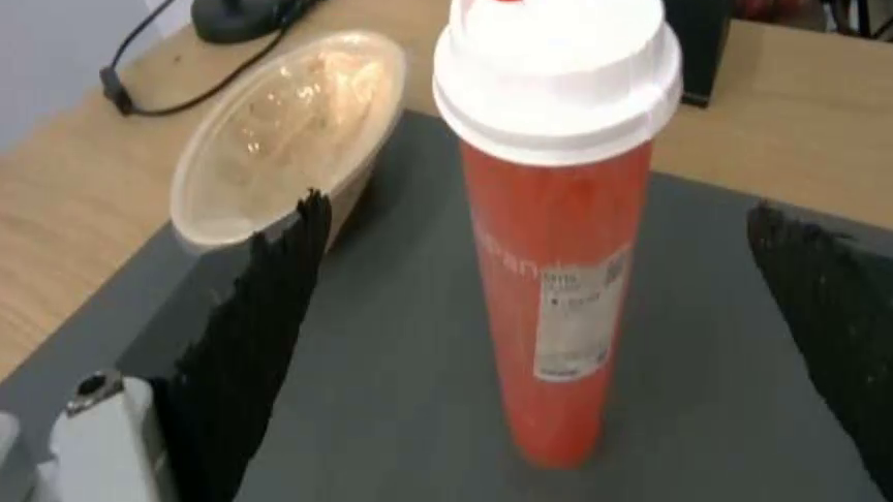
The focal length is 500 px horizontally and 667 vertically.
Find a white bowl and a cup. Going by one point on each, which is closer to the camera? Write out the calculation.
White bowl: pixel (305, 124), depth ≈ 43.7 cm
Cup: pixel (556, 106), depth ≈ 15.5 cm
Depths: 15.5 < 43.7
Answer: cup
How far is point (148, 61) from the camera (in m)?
0.601
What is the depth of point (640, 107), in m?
0.155
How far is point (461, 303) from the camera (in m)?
0.348
